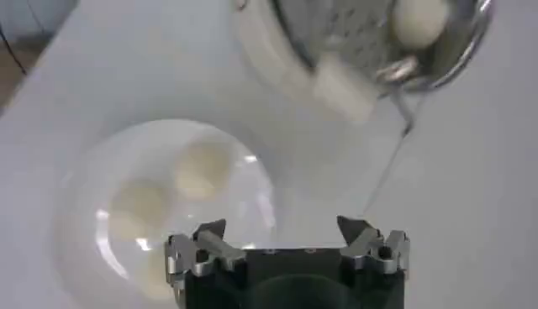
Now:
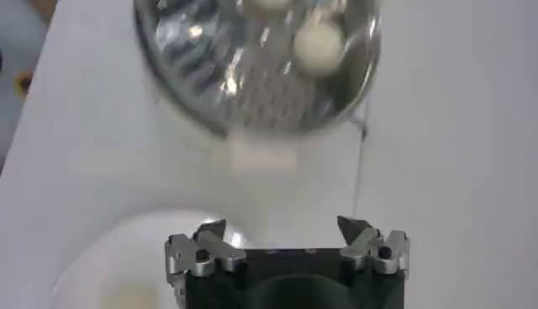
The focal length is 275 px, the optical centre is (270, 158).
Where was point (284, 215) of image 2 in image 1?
[309, 178]
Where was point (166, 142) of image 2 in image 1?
[227, 62]
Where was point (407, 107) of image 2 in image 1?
[455, 120]
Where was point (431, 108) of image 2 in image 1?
[477, 130]
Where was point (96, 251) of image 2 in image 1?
[129, 141]
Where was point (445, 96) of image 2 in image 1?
[493, 124]
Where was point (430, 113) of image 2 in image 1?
[474, 135]
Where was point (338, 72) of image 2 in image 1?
[430, 48]
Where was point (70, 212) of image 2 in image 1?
[114, 94]
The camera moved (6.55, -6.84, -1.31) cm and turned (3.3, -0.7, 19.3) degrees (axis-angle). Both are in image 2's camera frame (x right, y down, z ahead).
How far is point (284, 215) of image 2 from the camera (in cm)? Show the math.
In image 1: (309, 178)
Lens distortion: small
With the camera's turn undone = (309, 178) rotated by (-3.3, 0.7, -19.3) degrees = (320, 179)
Parallax in x = 320 − 284 = 36 px
Pixels from centre = 320 − 270 = 50 px
Depth = (focal length × move right − pixels from centre × move ahead) ÷ parallax = (275 × 6.55 − 50 × (-1.31)) ÷ 36 = (1801.25 − (-65.5)) ÷ 36 = 1866.75 ÷ 36 = 51.9 cm
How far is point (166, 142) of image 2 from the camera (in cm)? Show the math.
In image 1: (227, 62)
Lens distortion: small
With the camera's turn undone = (227, 62) rotated by (-3.3, 0.7, -19.3) degrees = (205, 98)
Parallax in y = 98 − 142 = -44 px
Pixels from centre = 98 − 158 = -60 px
Depth = (focal length × move down − pixels from centre × move ahead) ÷ parallax = (275 × (-6.84) − (-60) × (-1.31)) ÷ (-44) = (-1881 − 78.6) ÷ (-44) = -1959.6 ÷ (-44) = 44.5 cm
